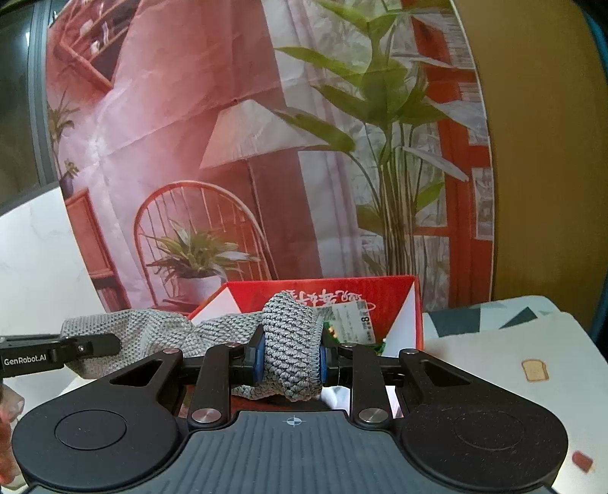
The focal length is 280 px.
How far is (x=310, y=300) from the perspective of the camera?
0.418 m

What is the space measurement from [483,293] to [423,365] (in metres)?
0.592

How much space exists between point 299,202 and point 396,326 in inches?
12.89

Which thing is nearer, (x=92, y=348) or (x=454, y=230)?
(x=92, y=348)

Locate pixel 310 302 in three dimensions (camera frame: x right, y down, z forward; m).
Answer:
(0.028, 0.055, 0.418)

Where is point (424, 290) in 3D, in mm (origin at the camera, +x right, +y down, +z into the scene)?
(288, 53, 566)

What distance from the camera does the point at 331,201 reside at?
55.7 centimetres

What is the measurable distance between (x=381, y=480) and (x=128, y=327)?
236mm

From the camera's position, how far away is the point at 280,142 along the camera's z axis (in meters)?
0.528

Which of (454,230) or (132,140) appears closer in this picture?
(454,230)

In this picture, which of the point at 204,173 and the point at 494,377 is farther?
the point at 204,173

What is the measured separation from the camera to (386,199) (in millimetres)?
522

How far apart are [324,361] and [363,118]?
0.500m

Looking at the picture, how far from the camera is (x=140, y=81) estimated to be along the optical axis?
1.728ft

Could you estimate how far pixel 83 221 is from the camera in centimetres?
75.2

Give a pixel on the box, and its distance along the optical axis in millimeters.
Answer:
(414, 304), 304 millimeters

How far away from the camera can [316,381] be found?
0.105 m

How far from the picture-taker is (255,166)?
56.2cm
